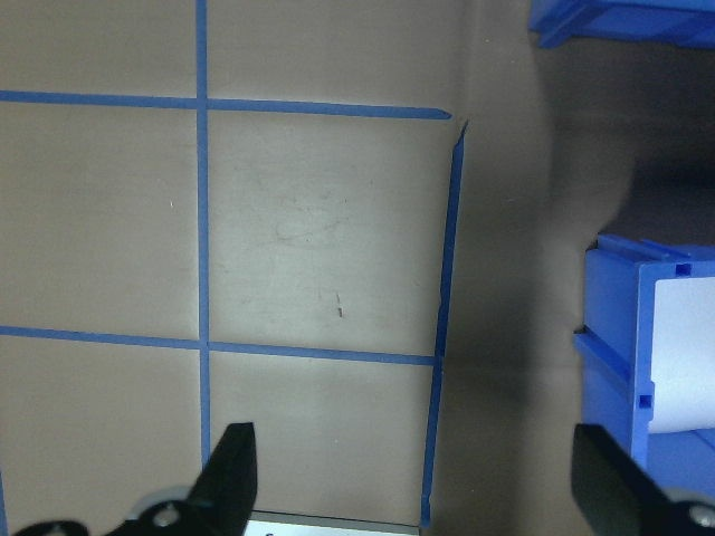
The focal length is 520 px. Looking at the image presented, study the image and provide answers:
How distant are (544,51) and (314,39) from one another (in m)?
0.199

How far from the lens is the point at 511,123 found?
45.6 centimetres

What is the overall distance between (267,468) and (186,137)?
0.344 meters

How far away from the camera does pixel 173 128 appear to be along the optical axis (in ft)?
1.566

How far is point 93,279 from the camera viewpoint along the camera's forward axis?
0.513m

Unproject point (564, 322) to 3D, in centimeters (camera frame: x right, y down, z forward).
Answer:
(19.2, 5.1, 49.0)

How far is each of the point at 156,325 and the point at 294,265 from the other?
0.155m

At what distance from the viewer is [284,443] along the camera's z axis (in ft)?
1.760

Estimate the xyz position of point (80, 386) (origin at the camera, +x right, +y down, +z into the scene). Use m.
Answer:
(-0.293, 0.124, 0.538)

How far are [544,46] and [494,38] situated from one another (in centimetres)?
4.3

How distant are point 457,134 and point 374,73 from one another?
0.299 ft

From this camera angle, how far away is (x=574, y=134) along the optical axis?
1.492 feet

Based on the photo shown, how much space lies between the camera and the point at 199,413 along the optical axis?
53.6 centimetres

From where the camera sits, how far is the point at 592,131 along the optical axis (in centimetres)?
45.3

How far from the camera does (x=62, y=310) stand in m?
0.522

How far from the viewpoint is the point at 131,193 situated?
493 mm

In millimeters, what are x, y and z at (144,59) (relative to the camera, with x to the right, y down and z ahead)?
(-196, -189, 466)

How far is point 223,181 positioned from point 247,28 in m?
0.136
